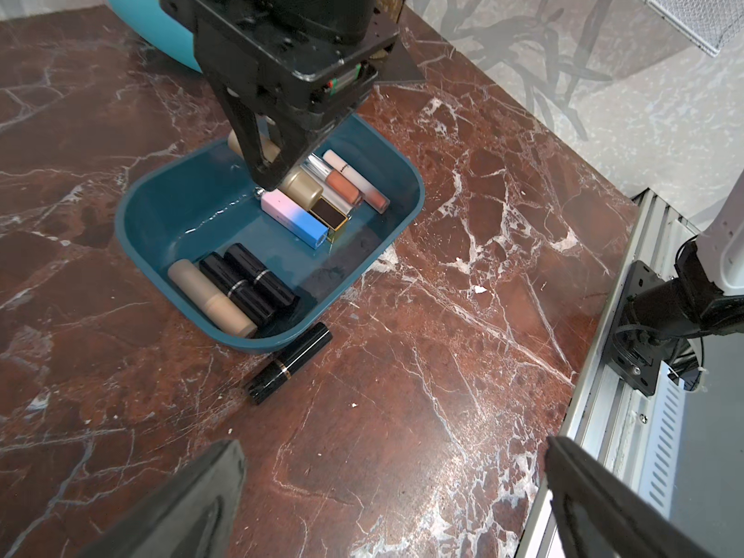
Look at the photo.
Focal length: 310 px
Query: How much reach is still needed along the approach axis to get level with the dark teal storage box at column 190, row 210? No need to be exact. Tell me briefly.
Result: 22 centimetres from the fingertips.
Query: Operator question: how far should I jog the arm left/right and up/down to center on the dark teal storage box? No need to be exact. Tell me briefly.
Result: About 18 centimetres to the left and 1 centimetre up.
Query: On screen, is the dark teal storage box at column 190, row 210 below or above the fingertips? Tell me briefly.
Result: In the picture, the dark teal storage box at column 190, row 210 is above the fingertips.
